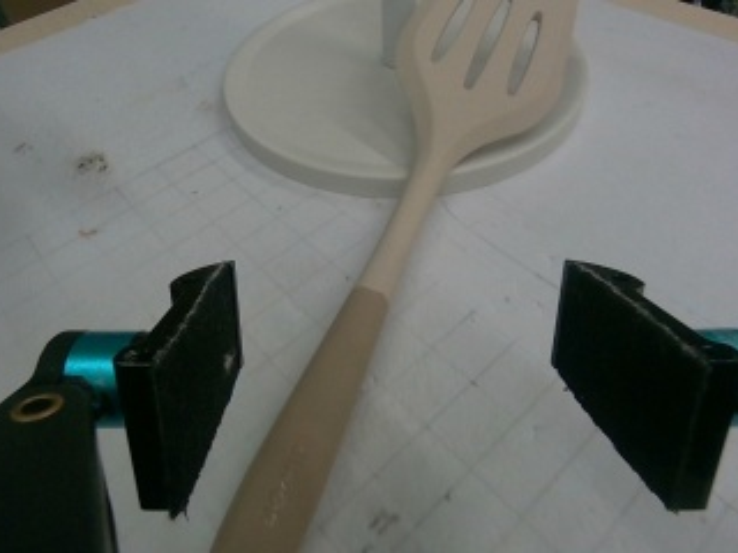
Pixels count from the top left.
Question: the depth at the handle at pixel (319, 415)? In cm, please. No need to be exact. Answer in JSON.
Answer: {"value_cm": 16}

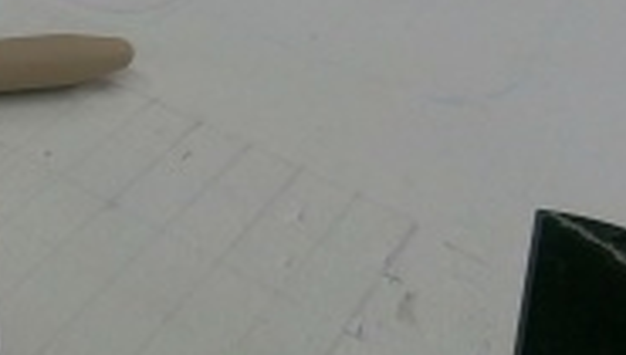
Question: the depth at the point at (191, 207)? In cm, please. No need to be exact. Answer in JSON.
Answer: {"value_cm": 22}

